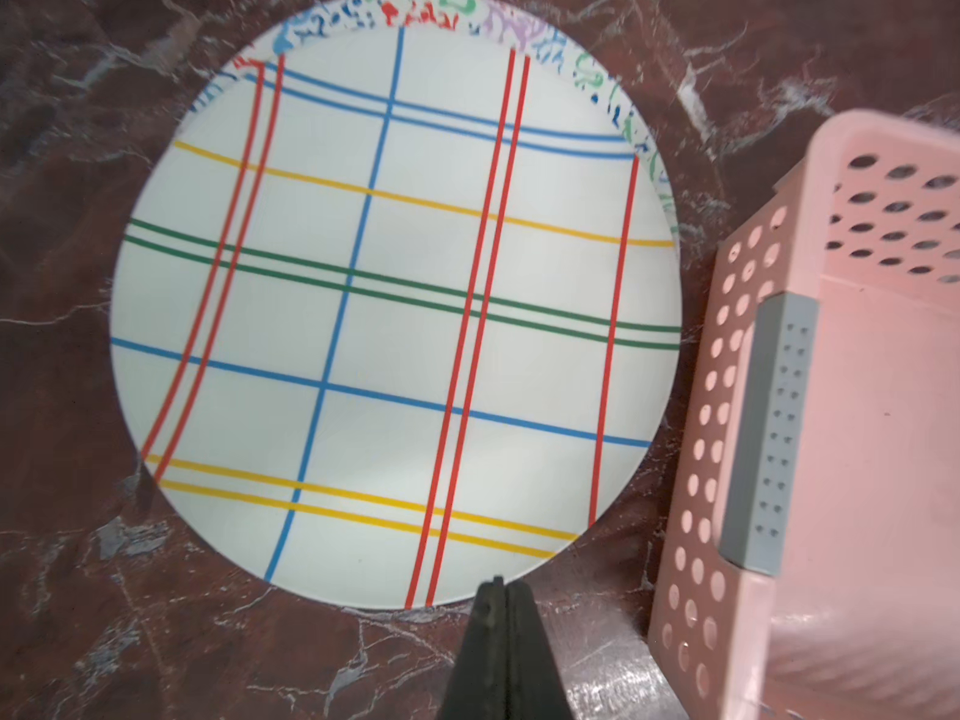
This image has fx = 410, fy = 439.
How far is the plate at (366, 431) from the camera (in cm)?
18.4
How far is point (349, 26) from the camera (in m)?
0.211
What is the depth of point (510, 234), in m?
0.203
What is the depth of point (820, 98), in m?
0.234
